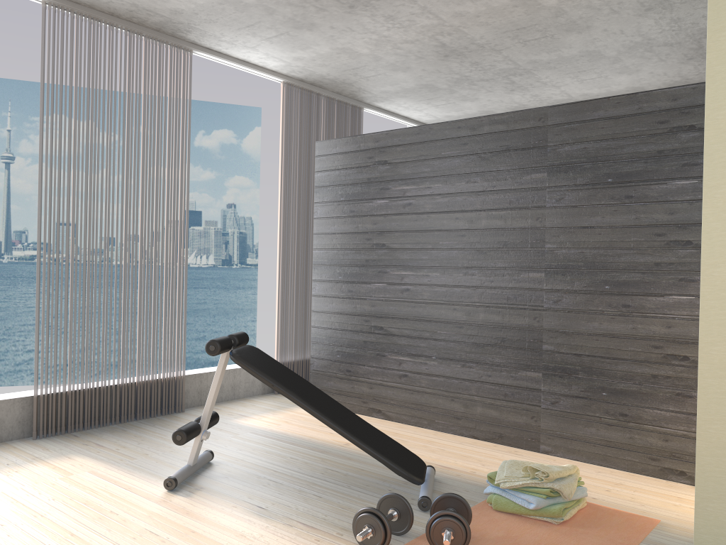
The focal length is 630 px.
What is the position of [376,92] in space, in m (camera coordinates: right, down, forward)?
(0.13, -1.68, 5.89)

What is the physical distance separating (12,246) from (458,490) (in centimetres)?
3214

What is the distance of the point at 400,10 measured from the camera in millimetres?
4011

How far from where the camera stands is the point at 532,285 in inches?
155

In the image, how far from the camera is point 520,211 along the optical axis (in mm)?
3984

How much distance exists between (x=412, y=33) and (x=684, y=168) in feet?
6.70

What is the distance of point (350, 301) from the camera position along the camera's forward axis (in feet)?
16.0

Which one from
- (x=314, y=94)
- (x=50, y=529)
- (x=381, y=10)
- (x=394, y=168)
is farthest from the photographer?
(x=314, y=94)

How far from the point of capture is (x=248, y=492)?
310 cm

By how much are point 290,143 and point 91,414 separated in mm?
2739

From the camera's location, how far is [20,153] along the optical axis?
1191 inches

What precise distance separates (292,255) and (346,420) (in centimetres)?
265

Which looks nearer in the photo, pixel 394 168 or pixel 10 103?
pixel 394 168

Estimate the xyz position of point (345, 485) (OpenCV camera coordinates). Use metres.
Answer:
(-0.09, 1.09, 3.22)

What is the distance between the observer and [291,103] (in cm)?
554

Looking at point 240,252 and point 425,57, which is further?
point 240,252

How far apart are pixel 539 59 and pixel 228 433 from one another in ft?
11.8

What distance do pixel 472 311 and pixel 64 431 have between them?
9.09ft

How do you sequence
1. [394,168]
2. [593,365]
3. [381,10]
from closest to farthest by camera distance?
1. [593,365]
2. [381,10]
3. [394,168]

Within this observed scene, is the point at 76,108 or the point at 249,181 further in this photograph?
the point at 249,181

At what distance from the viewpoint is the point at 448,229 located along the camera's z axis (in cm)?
432

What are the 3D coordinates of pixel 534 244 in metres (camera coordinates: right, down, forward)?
(1.07, -0.17, 3.92)

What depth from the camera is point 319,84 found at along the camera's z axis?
568cm
